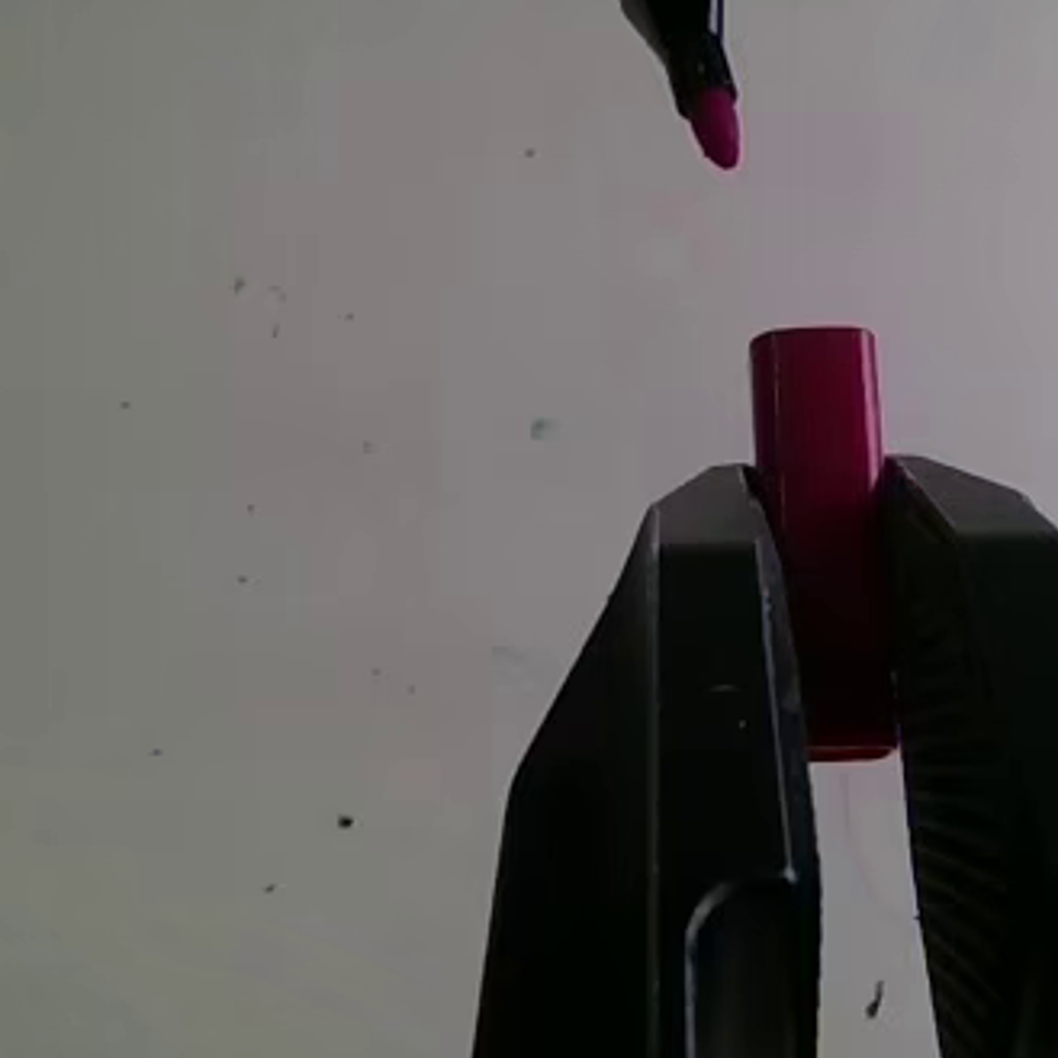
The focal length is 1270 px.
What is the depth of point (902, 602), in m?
0.088
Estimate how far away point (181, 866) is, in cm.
16.9
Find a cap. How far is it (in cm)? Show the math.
Position in the image: (818, 512)
Endpoints: (810, 330), (840, 760)
Apparent span = √((840 - 810)² + (760 - 330)²) = 431 px
Physical span ≈ 3.3 cm
Distance = focal length × physical span / apparent span = 1270 × 3.3 / 431 = 9.7 cm
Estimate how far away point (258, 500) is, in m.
0.195
